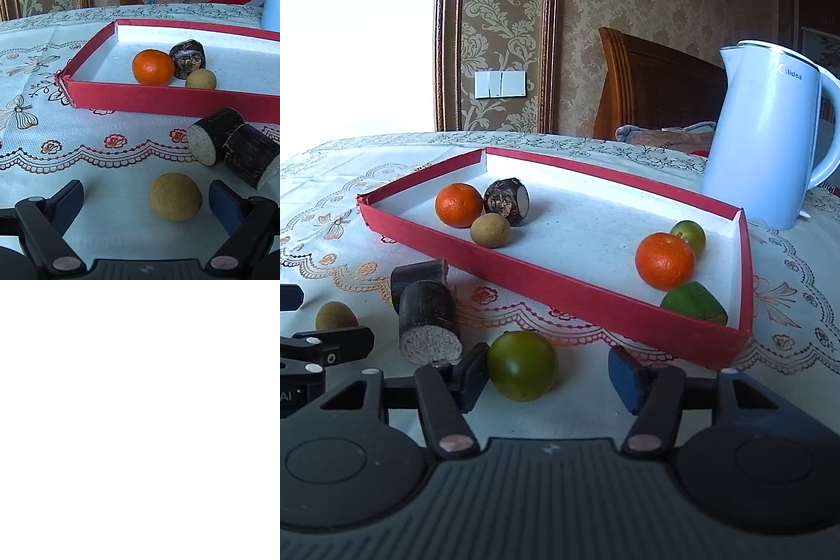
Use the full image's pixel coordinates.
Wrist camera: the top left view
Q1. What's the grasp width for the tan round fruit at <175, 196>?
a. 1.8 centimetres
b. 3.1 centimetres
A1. b

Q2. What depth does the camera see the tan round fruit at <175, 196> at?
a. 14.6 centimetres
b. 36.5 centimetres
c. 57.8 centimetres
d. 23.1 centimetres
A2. a

